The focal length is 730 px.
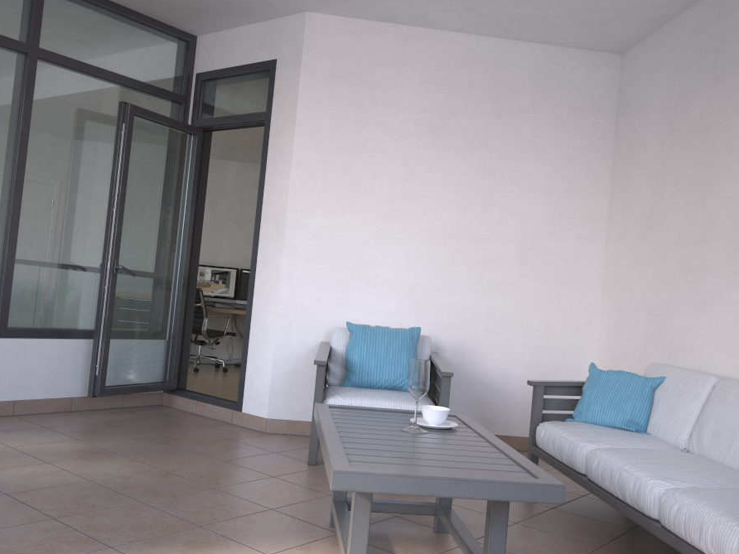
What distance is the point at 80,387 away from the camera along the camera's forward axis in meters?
5.15

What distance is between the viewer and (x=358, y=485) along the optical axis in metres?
2.16

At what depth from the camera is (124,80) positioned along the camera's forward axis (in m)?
5.32

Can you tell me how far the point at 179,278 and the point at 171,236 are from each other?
1.08ft

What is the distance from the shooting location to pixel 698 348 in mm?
3983

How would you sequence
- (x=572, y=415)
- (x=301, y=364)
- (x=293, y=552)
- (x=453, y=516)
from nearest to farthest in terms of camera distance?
(x=293, y=552)
(x=453, y=516)
(x=572, y=415)
(x=301, y=364)

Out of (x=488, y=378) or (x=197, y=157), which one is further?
(x=197, y=157)

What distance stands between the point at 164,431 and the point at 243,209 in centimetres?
539

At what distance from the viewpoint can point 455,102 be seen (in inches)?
203

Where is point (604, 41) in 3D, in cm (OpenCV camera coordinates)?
(164, -164, 508)

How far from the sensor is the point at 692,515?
2490 millimetres

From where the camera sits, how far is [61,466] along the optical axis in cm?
369

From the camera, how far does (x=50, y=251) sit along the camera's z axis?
4989mm

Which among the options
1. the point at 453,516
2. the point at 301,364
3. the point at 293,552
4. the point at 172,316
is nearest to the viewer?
the point at 293,552

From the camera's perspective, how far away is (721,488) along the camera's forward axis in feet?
8.87

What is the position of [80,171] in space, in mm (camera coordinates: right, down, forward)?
(-2010, -739, 5121)

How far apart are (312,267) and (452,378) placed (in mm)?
1243

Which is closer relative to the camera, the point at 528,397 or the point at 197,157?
the point at 528,397

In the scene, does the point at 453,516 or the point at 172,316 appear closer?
the point at 453,516

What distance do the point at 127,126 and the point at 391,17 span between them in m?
1.95

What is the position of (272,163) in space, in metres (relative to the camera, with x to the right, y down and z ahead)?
(-0.68, -0.80, 5.14)

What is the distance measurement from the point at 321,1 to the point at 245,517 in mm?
3319

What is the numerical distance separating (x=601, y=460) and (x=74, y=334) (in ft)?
11.9
